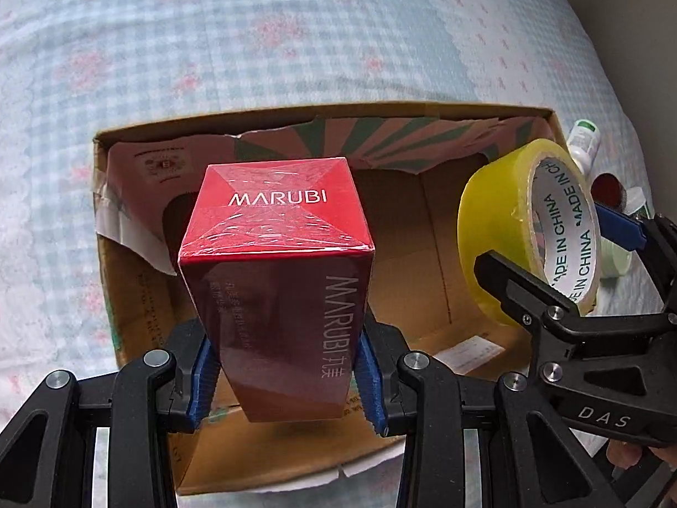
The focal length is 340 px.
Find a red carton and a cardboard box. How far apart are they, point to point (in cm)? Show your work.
Red carton: pixel (276, 249), depth ≈ 6.9 cm
Cardboard box: pixel (418, 286), depth ≈ 25.4 cm
Difference across the image ≈ 11.9 cm
Depth difference = 25.4 − 6.9 = 18.5 cm
Distance = √(difference across the image² + depth difference²) = √(11.9² + 18.5²) = 22.0 cm
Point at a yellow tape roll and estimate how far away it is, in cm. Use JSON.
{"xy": [568, 207], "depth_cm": 15.3}
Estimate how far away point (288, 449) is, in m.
0.14
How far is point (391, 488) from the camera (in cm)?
21.4
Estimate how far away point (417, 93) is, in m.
0.29
